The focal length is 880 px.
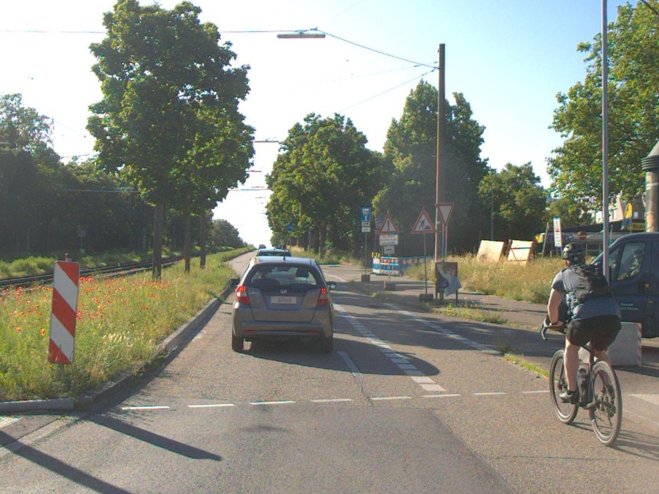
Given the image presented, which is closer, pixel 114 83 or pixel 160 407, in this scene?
pixel 160 407

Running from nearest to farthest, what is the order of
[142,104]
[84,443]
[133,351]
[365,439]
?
[84,443]
[365,439]
[133,351]
[142,104]

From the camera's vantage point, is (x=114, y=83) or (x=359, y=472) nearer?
(x=359, y=472)

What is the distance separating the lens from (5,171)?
242 feet

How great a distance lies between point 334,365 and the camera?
42.9 feet

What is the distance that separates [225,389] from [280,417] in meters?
1.86

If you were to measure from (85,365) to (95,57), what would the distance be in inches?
801

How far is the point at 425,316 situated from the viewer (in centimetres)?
2435

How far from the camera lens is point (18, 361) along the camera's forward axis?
9.49 metres

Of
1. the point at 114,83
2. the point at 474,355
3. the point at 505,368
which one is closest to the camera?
the point at 505,368

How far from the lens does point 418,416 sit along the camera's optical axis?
901 cm

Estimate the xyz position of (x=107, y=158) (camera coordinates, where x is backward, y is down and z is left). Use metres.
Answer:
(-28.04, -2.71, 7.13)

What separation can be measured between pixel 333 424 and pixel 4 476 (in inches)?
128

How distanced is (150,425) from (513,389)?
5.10 metres

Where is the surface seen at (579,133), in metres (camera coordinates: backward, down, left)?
(-47.55, -5.68, -13.21)

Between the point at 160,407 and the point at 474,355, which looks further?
the point at 474,355

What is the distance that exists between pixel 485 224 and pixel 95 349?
2239 inches

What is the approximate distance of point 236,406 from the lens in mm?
9317

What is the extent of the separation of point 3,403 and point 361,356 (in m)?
6.92

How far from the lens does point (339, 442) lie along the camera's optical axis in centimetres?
758

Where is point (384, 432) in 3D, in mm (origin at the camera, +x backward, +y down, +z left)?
(-8108, 1618, -501)

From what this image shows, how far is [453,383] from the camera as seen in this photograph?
1155 cm

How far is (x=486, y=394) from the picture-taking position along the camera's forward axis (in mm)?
10743
